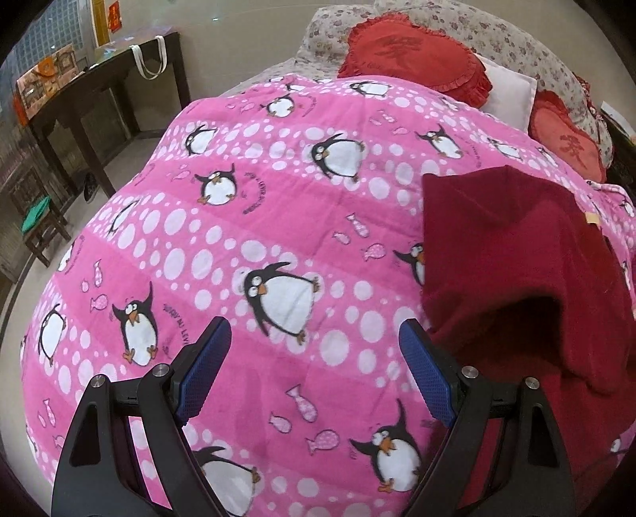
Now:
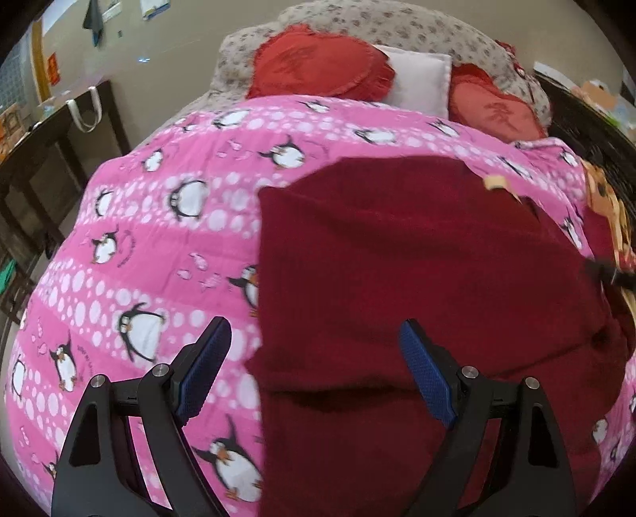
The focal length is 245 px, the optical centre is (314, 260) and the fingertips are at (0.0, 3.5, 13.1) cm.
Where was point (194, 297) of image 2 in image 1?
[357, 266]
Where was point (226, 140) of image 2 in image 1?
[377, 109]
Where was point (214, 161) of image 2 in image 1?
[369, 126]
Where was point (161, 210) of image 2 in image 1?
[300, 161]
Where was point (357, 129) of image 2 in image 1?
[488, 137]
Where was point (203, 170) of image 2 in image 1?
[359, 132]
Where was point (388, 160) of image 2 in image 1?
[533, 179]
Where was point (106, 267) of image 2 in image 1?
[223, 210]
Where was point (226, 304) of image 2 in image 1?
[394, 279]
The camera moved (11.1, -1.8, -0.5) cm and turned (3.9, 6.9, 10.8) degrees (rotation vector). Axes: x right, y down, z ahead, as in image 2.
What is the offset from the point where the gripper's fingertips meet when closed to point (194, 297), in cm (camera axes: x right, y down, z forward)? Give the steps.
In image 1: (357, 266)
Lens distortion: too large to triangulate
Estimated depth ≈ 18.4 cm
Right of the camera ≈ -9.9 cm
Down from the camera ≈ 3.1 cm
From the fingertips = (right, down, depth) - fingertips = (-9.9, 3.1, 18.4) - (0.0, 3.5, 13.1) = (-9.9, -0.4, 5.3) cm
Between the fingers? no
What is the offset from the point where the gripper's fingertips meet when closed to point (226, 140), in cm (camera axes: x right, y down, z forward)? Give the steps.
In image 1: (377, 109)
Lens distortion: too large to triangulate
Estimated depth ≈ 24.8 cm
Right of the camera ≈ -10.3 cm
Down from the camera ≈ -13.9 cm
From the fingertips = (right, down, depth) - fingertips = (-10.3, -13.9, 24.8) - (0.0, 3.5, 13.1) = (-10.3, -17.4, 11.7) cm
Between the fingers? no
